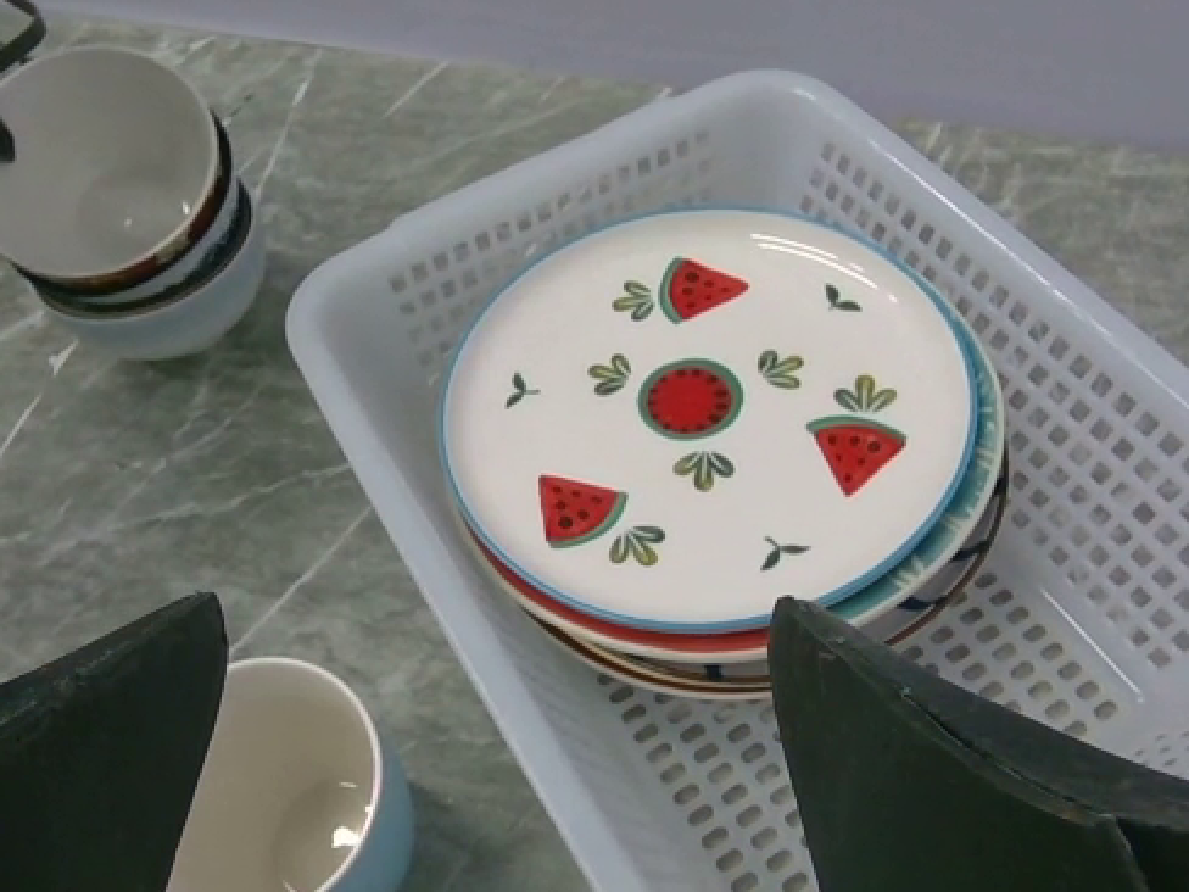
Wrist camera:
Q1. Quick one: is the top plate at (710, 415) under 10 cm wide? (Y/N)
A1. N.

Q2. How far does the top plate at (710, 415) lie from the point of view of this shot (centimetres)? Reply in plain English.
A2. Somewhere near 38.1 cm.

